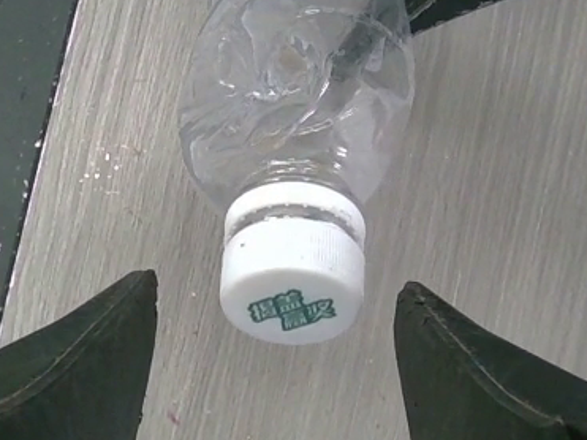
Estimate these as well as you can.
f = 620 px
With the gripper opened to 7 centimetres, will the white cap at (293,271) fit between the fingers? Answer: Yep.
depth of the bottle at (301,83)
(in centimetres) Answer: 15 centimetres.
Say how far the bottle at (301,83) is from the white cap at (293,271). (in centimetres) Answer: 5 centimetres.
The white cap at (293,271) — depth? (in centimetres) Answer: 12 centimetres.
